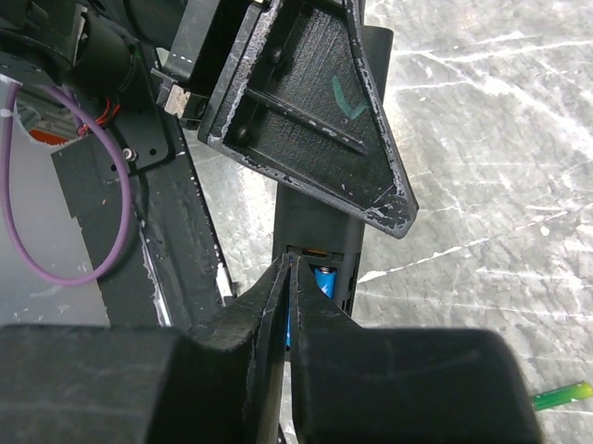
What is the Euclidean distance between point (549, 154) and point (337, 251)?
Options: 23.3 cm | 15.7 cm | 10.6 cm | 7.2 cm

23.3 cm

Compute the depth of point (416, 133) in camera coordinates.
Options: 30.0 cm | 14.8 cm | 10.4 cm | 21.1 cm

30.0 cm

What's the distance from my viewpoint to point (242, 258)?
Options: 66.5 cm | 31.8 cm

31.8 cm

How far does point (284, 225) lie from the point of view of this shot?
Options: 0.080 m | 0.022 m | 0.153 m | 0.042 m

0.153 m

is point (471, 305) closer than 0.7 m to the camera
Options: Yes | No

Yes

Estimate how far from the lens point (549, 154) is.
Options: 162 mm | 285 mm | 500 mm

285 mm

